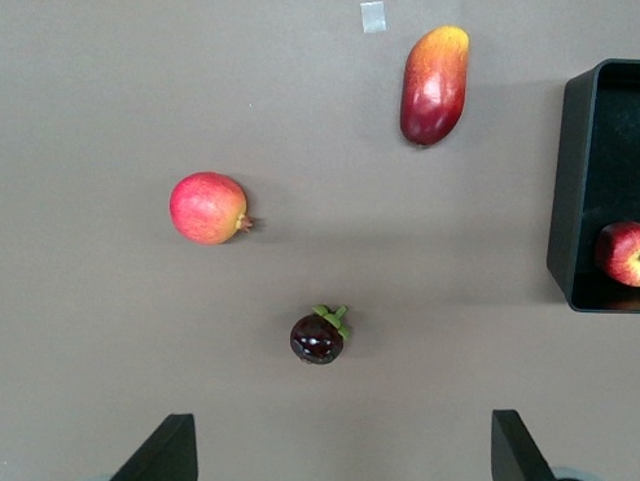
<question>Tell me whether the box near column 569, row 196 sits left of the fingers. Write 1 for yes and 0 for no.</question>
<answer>0</answer>
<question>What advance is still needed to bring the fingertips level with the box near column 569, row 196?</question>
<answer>Still 35.3 centimetres.</answer>
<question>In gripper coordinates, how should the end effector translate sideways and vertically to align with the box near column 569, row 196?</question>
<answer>Move the gripper 20.4 centimetres to the right and 7.0 centimetres up.</answer>
